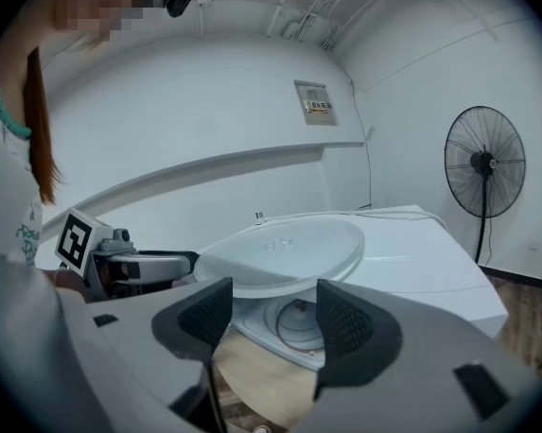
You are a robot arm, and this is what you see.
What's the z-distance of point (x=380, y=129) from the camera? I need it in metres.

1.217 metres

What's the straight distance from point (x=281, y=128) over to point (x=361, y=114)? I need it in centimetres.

116.1 centimetres

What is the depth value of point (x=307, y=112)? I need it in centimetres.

124.7 centimetres

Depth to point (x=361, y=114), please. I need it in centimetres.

135.6 centimetres

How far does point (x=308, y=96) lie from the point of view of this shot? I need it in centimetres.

123.7 centimetres

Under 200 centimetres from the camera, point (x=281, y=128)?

yes

